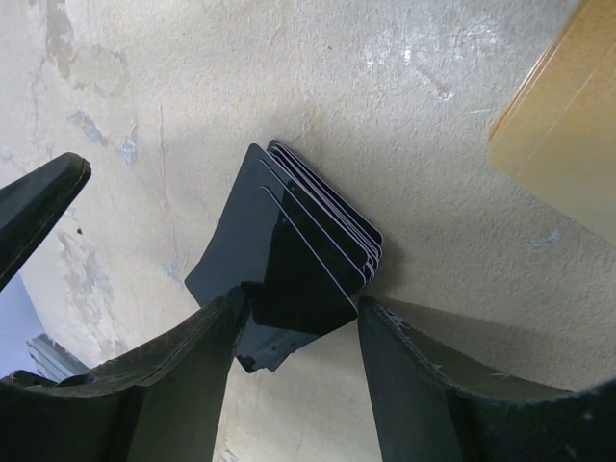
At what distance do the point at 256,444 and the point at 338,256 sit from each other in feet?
0.58

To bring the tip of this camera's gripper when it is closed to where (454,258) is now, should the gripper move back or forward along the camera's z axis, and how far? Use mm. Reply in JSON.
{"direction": "back", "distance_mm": 25}

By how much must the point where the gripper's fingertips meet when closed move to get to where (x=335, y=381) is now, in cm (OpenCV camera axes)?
(1.6, 3.7, 3.3)

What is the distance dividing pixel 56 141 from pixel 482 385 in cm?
28.6

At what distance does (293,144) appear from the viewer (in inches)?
5.70

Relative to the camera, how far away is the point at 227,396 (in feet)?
0.83

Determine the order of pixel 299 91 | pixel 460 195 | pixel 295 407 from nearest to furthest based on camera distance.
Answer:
pixel 460 195, pixel 299 91, pixel 295 407

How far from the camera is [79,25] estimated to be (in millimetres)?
199

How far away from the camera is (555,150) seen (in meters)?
0.09

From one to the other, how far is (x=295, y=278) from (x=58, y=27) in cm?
18.5

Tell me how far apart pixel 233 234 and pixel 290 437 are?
13.1 centimetres

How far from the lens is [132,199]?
23.2 cm

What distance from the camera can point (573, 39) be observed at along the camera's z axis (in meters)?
0.08

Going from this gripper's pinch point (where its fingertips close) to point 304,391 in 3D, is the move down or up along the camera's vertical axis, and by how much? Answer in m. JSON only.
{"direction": "down", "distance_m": 0.048}

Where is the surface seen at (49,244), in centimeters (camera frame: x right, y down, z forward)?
(-22.7, 1.2, 36.0)

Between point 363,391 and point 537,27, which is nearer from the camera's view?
point 537,27

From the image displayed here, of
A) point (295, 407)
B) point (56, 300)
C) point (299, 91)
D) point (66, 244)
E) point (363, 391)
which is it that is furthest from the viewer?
point (56, 300)

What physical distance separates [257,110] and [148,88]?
2.60 inches

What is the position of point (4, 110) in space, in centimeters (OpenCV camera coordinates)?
(-22.4, -8.9, 30.3)

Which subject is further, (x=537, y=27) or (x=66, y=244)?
(x=66, y=244)

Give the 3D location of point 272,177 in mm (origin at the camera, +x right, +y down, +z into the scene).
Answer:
(-12, -17, 138)

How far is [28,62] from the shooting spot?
248 mm

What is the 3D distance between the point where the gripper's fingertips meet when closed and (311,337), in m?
0.01

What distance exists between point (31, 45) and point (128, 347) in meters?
0.22

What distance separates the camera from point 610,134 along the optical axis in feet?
0.26

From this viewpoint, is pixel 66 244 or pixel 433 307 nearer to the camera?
pixel 433 307

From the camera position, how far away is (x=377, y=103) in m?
0.12
